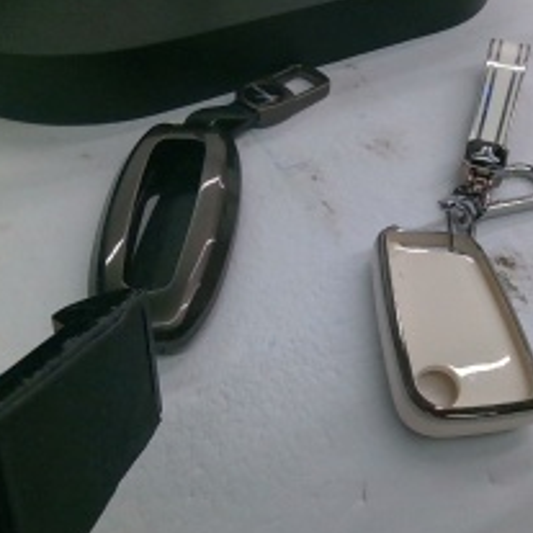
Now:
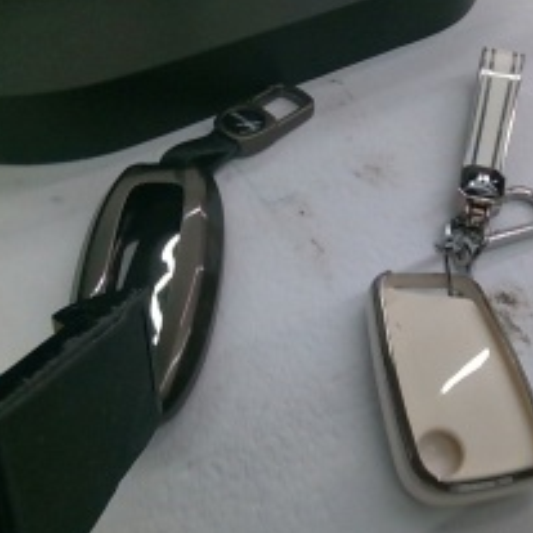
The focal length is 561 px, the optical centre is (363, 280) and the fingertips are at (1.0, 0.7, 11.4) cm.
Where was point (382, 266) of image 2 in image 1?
[388, 224]
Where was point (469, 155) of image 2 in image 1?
[475, 132]
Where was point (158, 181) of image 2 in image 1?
[181, 138]
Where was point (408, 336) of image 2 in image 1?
[410, 285]
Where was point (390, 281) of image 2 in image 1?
[395, 237]
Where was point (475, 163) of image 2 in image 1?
[479, 138]
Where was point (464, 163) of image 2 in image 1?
[470, 138]
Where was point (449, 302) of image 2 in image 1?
[450, 257]
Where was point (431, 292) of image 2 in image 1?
[433, 249]
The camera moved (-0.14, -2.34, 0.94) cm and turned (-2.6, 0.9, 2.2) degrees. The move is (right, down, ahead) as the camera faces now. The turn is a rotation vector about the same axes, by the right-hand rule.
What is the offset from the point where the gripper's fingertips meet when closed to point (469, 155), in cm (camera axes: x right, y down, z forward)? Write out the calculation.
Match in image 1: (475, 132)
Lens distortion: small
Corrected for the turn = (475, 132) rotated by (2.6, -0.9, -2.2) degrees = (461, 101)
Shift in y = 101 - 155 = -54 px
Pixels from centre = 101 - 280 = -179 px
Depth = (focal length · move down - pixels from centre · move ahead) / shift = (561 · (-2.34) - (-179) · 0.94) / (-54) = (-1312.74 - (-168.26)) / (-54) = -1144.48 / (-54) = 21.2 cm
Right of the camera = (x - centre x) · depth / focal length = (469 - 363) · 21.2 / 561 = 4.0 cm
Down from the camera = (y - centre y) · depth / focal length = (155 - 280) · 21.2 / 561 = -4.7 cm
Offset = (right, down, depth) - fingertips = (4.0, -4.7, 21.2) - (1.0, 0.7, 11.4) = (3.0, -5.4, 9.8) cm
Between the fingers? no
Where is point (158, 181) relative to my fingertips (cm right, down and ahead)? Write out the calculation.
Match in image 1: (181, 138)
Lens distortion: small
Corrected for the turn = (181, 138) rotated by (2.6, -0.9, -2.2) degrees = (163, 117)
Shift in y = 117 - 181 = -64 px
Pixels from centre = 117 - 280 = -163 px
Depth = (focal length · move down - pixels from centre · move ahead) / shift = (561 · (-2.34) - (-163) · 0.94) / (-64) = (-1312.74 - (-153.22)) / (-64) = -1159.52 / (-64) = 18.1 cm
Right of the camera = (x - centre x) · depth / focal length = (158 - 363) · 18.1 / 561 = -6.6 cm
Down from the camera = (y - centre y) · depth / focal length = (181 - 280) · 18.1 / 561 = -3.2 cm
Offset = (right, down, depth) - fingertips = (-6.6, -3.2, 18.1) - (1.0, 0.7, 11.4) = (-7.6, -3.9, 6.7) cm
Between the fingers? no
